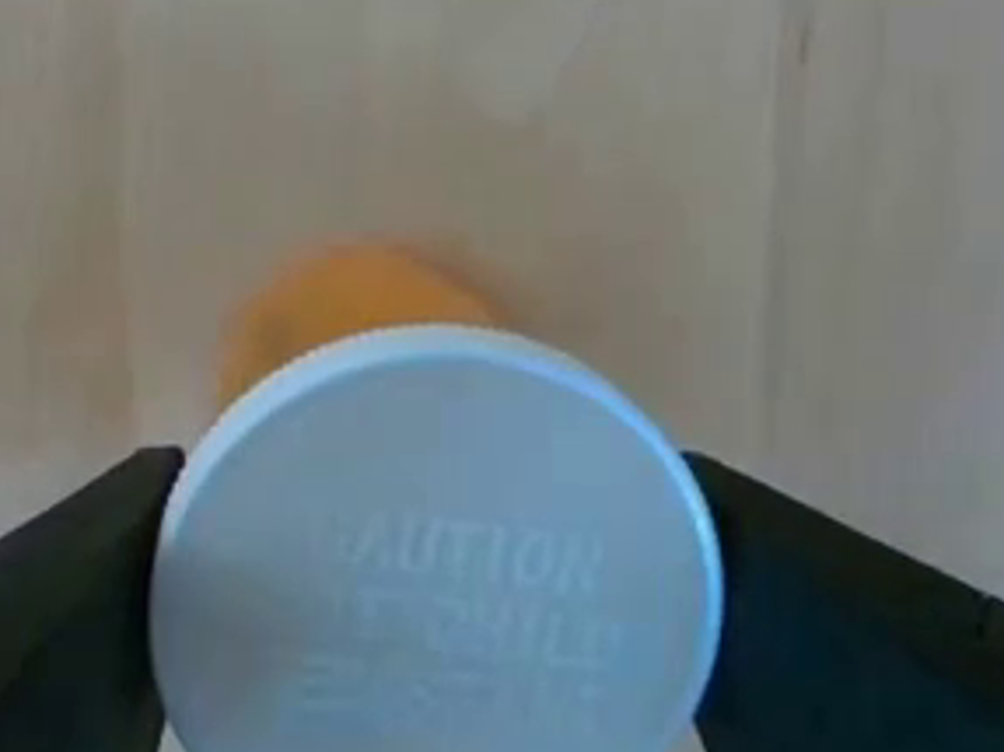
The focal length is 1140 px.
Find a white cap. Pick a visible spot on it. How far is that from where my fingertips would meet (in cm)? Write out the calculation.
Where the fingertips would meet: pixel (441, 507), depth ≈ 11.0 cm
White cap: pixel (442, 578), depth ≈ 8.5 cm
Forward = object depth − fingertip depth = 8.5 − 11.0 = -2.5 cm
Right of the fingertips ≈ -0.2 cm
Down from the fingertips ≈ 0.1 cm
Distance = √(forward² + right² + down²) = √((-2.5)² + (-0.2)² + 0.1²) = 2.5 cm
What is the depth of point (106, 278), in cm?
15.6
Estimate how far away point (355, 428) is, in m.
0.08
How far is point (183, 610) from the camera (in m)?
0.08
